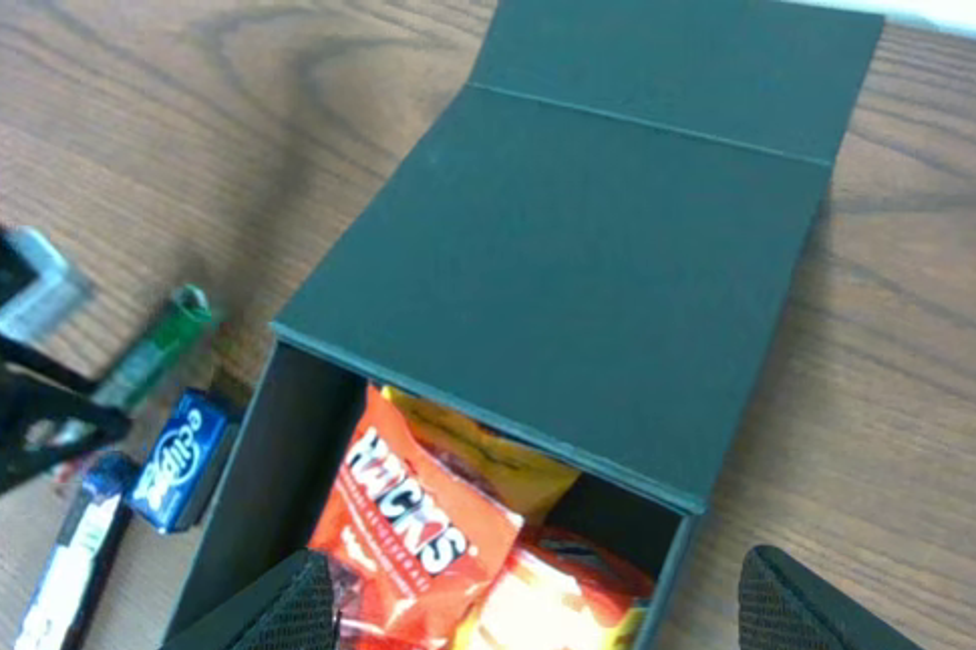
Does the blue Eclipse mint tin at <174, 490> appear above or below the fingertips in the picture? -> The blue Eclipse mint tin at <174, 490> appears above the fingertips in the picture.
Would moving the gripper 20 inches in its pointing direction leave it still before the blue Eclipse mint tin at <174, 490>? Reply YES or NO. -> NO.
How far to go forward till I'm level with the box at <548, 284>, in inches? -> About 8.0 inches, forward only.
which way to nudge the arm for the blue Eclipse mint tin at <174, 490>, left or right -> Left!
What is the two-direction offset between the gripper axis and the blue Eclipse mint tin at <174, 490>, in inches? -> Go 8.0 inches to the left and 5.9 inches down.
